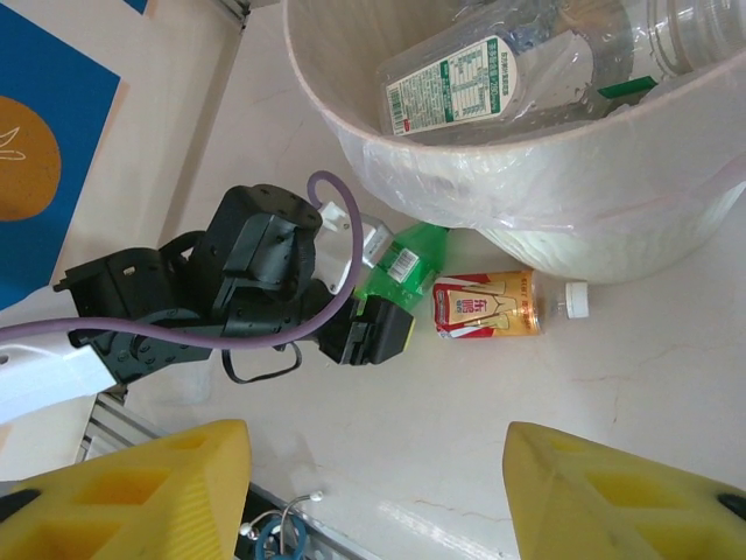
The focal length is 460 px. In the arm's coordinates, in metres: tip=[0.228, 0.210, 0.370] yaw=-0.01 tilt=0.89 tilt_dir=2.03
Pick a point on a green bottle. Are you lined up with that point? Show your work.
Green bottle: pixel (410, 265)
Where the gripper would land if lowered straight down: (580, 427)
Offset right in the image: about -0.126 m
Offset up in the image: about 0.149 m
Image right, in the arm's axes = (cos(yaw), sin(yaw)) = (cos(-0.01), sin(-0.01)) = (1.000, -0.010)
Image up, in the arm's axes = (-sin(yaw), cos(yaw)) = (0.010, 1.000)
Move = offset right * image right + offset up * image up = -0.126 * (1.000, -0.010) + 0.149 * (0.010, 1.000) = (-0.125, 0.150) m
Target = tip + move = (0.228, 0.210) + (-0.125, 0.150) = (0.103, 0.360) m
Distance to move = sqrt((-0.125)^2 + 0.150^2) = 0.195 m
Lined up (within 0.02 m)? 0.195 >= 0.02, so no
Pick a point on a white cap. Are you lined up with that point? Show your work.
White cap: pixel (576, 291)
Where the gripper would land if lowered straight down: (580, 427)
Offset right in the image: about 0.015 m
Offset up in the image: about 0.108 m
Image right, in the arm's axes = (cos(yaw), sin(yaw)) = (cos(-0.01), sin(-0.01)) = (1.000, -0.010)
Image up, in the arm's axes = (-sin(yaw), cos(yaw)) = (0.010, 1.000)
Move = offset right * image right + offset up * image up = 0.015 * (1.000, -0.010) + 0.108 * (0.010, 1.000) = (0.016, 0.108) m
Target = tip + move = (0.228, 0.210) + (0.016, 0.108) = (0.244, 0.318) m
Distance to move = sqrt(0.016^2 + 0.108^2) = 0.109 m
Lined up (within 0.02 m)? 0.109 >= 0.02, so no
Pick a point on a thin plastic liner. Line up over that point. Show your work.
Thin plastic liner: pixel (563, 193)
Where the gripper would land if lowered straight down: (580, 427)
Offset right in the image: about 0.034 m, after correcting for the viewing angle (in raw pixels, the point is left of the landing spot)
Offset up in the image: about 0.088 m
Image right, in the arm's axes = (cos(yaw), sin(yaw)) = (cos(-0.01), sin(-0.01)) = (1.000, -0.010)
Image up, in the arm's axes = (-sin(yaw), cos(yaw)) = (0.010, 1.000)
Move = offset right * image right + offset up * image up = 0.034 * (1.000, -0.010) + 0.088 * (0.010, 1.000) = (0.035, 0.088) m
Target = tip + move = (0.228, 0.210) + (0.035, 0.088) = (0.263, 0.298) m
Distance to move = sqrt(0.035^2 + 0.088^2) = 0.095 m
Lined up before the move (within 0.02 m)? 0.095 >= 0.02, so no
